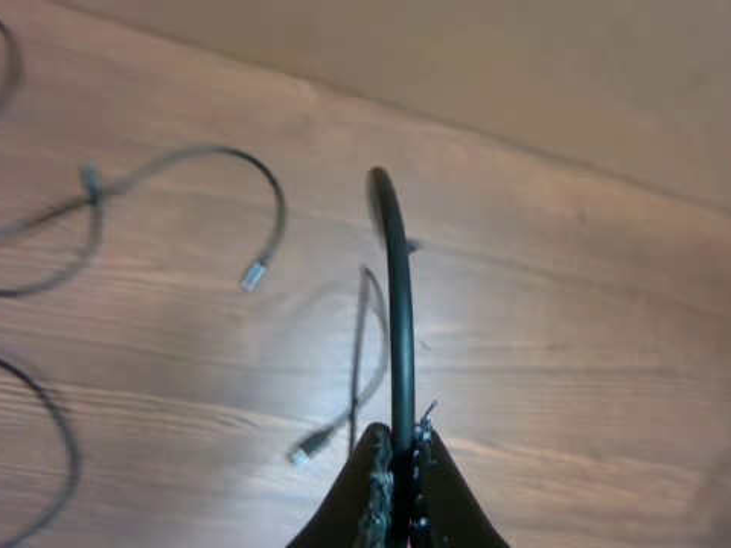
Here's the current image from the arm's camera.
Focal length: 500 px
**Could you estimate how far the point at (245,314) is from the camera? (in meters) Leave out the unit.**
0.507

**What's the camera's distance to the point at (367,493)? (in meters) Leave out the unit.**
0.066

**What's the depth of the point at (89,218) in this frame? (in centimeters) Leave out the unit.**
49.8

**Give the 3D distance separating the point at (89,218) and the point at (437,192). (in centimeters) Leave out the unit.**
37.0

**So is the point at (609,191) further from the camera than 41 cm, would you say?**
yep

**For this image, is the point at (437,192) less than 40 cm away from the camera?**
nope

